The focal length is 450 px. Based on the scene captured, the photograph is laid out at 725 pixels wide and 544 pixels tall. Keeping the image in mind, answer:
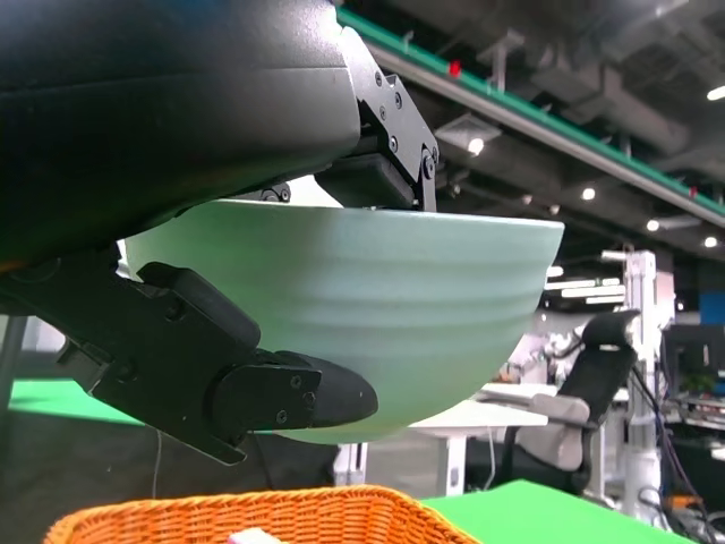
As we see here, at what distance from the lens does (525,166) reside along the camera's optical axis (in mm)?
4809

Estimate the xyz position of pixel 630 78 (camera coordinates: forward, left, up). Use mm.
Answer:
(3479, -2066, 1541)

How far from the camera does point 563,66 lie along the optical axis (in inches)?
131.95

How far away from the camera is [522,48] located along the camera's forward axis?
3232mm

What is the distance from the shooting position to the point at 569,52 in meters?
3.29

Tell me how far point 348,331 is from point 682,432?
137.16 inches

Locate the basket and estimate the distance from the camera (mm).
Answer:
(273, 516), 393 mm

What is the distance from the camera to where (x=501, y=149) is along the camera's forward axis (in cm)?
467.8

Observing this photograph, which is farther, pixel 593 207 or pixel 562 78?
pixel 593 207

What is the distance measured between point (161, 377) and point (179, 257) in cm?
4.2

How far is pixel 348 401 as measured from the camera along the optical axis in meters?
0.10

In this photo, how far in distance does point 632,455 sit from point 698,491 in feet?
1.88

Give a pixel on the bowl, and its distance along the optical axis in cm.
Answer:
(374, 307), 10.3 cm

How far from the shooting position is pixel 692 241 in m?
5.61

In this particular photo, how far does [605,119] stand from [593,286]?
8.392ft

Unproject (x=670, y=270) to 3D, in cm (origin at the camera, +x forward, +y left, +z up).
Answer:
(577.8, -394.5, 4.4)

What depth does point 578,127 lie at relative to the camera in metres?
4.08

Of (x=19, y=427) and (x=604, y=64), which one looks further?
(x=604, y=64)

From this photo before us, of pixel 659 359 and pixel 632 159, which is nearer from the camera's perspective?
pixel 659 359
